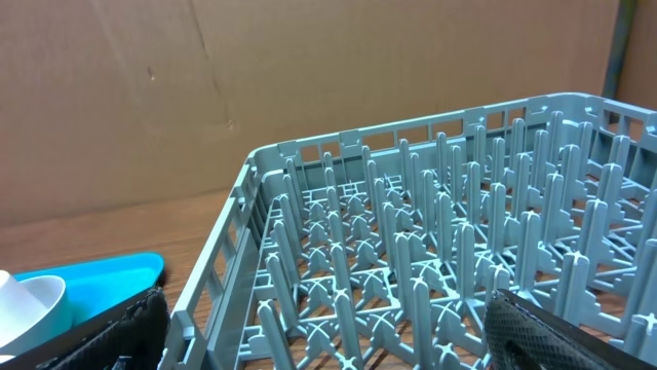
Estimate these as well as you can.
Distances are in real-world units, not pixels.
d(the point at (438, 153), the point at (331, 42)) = 9.6 inches.
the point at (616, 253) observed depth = 12.7 inches.
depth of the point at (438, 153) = 18.9 inches.
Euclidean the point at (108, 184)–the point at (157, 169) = 4.2 inches.
